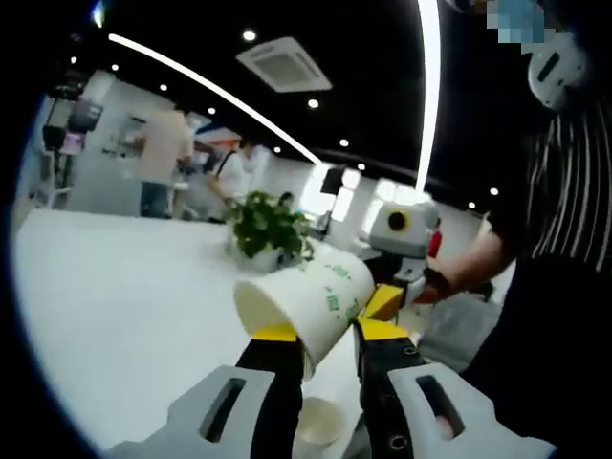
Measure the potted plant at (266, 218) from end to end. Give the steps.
Physical span ~ 30.8 cm
Edge pixels: (258, 191), (279, 260)
Apparent span = sqrt((279 - 258)**2 + (260 - 191)**2) = 72 px
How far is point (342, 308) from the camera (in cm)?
11.5
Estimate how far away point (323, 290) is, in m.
0.112
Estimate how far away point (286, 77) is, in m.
1.899
